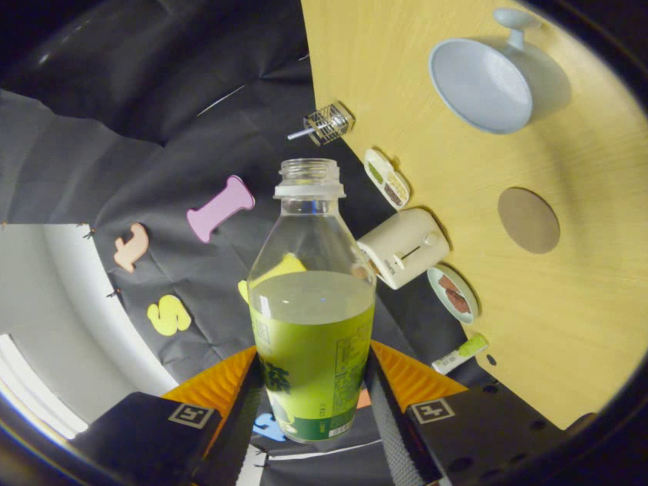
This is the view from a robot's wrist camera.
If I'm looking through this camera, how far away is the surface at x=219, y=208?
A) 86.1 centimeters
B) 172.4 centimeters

A)

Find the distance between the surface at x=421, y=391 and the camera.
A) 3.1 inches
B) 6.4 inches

A)

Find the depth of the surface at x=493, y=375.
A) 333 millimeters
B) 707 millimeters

B)

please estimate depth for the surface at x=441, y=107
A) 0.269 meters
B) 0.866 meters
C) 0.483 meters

A)

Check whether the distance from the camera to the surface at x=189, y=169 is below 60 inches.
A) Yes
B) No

A)

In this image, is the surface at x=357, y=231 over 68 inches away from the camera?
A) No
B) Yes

A)

